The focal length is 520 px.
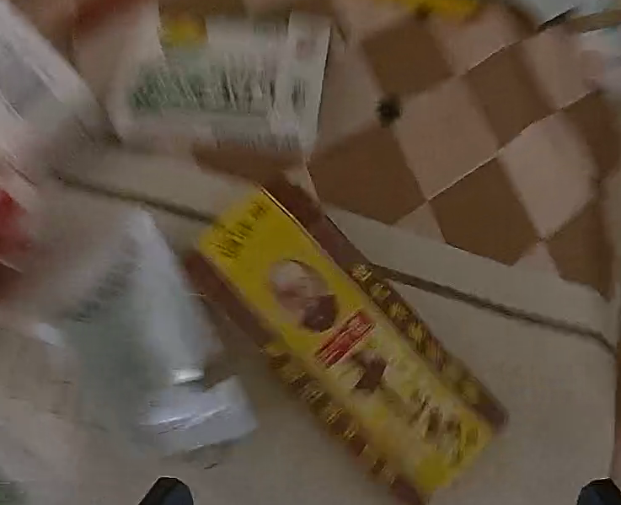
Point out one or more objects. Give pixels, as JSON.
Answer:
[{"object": "yellow box", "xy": [346, 351]}]

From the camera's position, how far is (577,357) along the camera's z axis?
218 mm

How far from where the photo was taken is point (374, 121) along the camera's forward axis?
0.787 ft

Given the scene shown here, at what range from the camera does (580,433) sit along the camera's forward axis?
0.683ft

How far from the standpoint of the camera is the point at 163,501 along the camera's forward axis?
9.8cm

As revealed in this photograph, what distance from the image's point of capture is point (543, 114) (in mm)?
251

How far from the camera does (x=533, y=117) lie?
0.820ft
